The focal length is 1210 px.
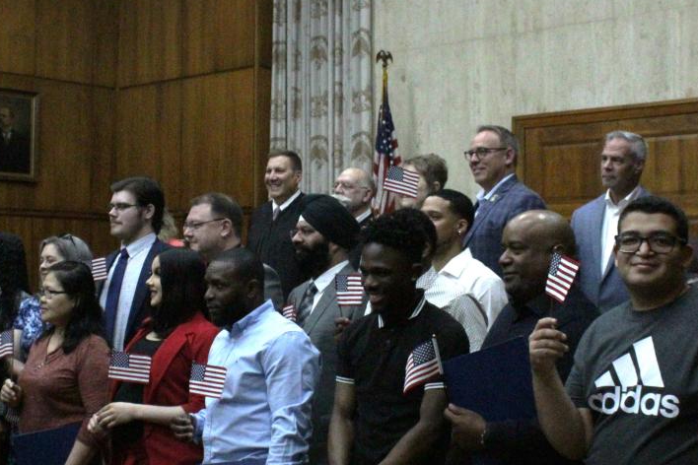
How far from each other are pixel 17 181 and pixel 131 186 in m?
5.53

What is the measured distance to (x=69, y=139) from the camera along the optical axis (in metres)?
10.4

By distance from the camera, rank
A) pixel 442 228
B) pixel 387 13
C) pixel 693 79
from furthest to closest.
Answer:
pixel 387 13
pixel 693 79
pixel 442 228

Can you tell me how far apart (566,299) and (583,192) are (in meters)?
5.30

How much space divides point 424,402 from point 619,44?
210 inches

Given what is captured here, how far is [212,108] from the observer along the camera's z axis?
993 centimetres

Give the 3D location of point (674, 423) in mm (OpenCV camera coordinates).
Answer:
(637, 374, 2427)

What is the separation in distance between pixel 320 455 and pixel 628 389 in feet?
4.78

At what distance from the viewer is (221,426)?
353cm

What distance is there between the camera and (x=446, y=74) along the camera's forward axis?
8811 millimetres

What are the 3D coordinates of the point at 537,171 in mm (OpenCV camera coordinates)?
(1288, -415, 8400)

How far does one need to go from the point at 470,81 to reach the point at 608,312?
20.2ft

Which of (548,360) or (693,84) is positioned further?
(693,84)

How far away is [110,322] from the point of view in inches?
185

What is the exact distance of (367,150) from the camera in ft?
29.8

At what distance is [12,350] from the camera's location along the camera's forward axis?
4.31 meters

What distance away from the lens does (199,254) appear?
4.05m

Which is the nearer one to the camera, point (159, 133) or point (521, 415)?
point (521, 415)

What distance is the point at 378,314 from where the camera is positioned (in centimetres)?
333

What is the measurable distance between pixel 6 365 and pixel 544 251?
2248 millimetres

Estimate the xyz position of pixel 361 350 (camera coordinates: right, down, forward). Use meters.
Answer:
(0.03, 0.32, 3.30)

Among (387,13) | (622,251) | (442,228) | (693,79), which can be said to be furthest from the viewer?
(387,13)
